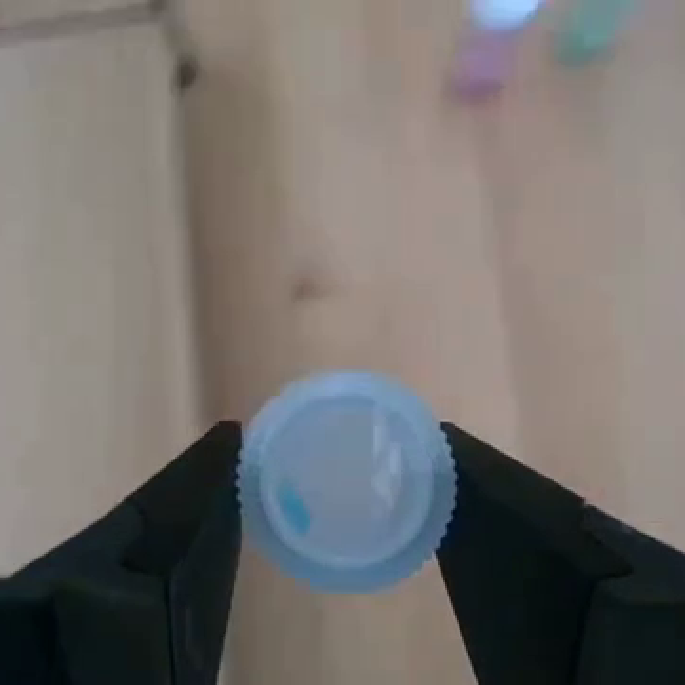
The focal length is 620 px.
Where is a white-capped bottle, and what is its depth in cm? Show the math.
Location: (341, 474)
Endpoints: (347, 371), (347, 592)
Size in pixels = 592 - 371 = 221 px
Actual size ~ 3.1 cm
Distance = focal length * actual size / size in pixels = 620 * 3.1 / 221 = 8.7 cm
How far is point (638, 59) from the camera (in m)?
0.289
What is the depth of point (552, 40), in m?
0.294
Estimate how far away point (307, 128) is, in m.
0.302
